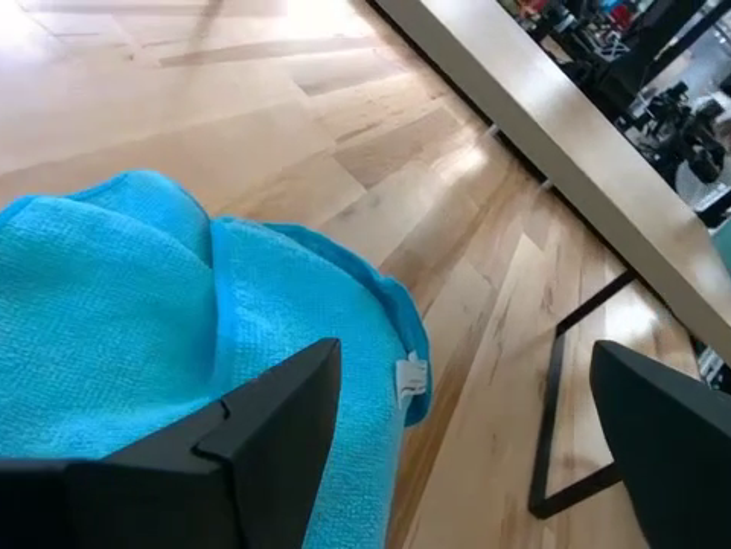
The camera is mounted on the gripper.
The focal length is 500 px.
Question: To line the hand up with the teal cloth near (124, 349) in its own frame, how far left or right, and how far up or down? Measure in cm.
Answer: left: 11.8 / down: 2.7

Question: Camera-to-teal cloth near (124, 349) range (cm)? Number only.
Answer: 17.2

